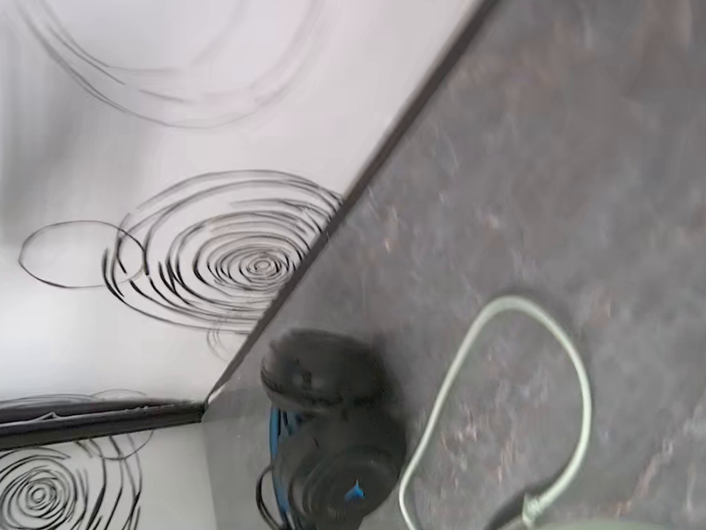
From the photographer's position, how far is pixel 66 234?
48.7cm

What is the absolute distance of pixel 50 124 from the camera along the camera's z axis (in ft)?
1.261

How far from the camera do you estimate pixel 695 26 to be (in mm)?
227

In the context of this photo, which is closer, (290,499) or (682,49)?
(682,49)

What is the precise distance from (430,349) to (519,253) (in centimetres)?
10.4

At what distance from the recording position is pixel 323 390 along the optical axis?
34.7cm

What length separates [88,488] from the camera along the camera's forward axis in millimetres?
776

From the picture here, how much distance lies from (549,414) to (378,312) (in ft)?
0.602

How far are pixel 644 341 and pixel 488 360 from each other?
10.3 centimetres

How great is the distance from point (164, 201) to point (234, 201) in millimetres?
66

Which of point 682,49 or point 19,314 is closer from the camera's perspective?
point 682,49

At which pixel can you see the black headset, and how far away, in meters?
[338,469], 0.336 meters

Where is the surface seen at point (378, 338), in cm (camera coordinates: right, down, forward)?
(2.3, 6.3, 42.4)

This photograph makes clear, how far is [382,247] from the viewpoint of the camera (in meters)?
0.426

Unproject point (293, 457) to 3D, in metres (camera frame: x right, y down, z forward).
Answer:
(-0.043, 0.133, 0.342)

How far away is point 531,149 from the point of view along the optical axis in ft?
0.985

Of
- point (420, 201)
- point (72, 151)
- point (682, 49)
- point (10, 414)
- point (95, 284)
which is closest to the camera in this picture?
point (682, 49)

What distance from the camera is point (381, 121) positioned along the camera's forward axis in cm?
45.2
